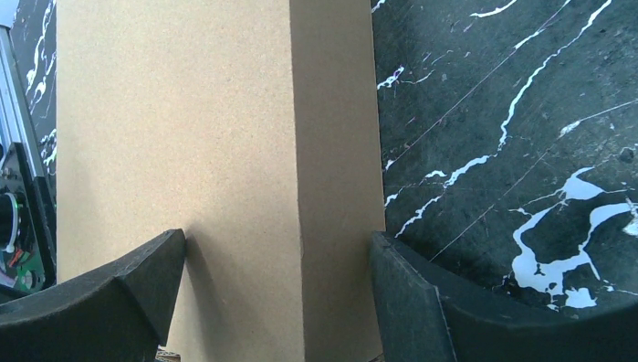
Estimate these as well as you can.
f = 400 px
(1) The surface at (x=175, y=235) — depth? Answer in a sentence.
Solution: Its depth is about 13.4 centimetres.
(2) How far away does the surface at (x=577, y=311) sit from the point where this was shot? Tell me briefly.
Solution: Approximately 12.6 centimetres.
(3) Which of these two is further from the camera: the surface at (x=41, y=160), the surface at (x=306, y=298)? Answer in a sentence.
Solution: The surface at (x=41, y=160) sits farther back.
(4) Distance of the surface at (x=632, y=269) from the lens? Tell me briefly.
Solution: Roughly 11.9 centimetres.
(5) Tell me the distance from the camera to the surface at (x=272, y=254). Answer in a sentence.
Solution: It's 12.3 centimetres away.
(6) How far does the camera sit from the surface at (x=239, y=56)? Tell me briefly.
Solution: About 13.5 centimetres.
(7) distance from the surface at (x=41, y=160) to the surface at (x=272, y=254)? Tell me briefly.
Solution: Straight line: 41.2 centimetres.
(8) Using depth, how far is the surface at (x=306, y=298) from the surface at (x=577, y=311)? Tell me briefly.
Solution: ~8.5 centimetres
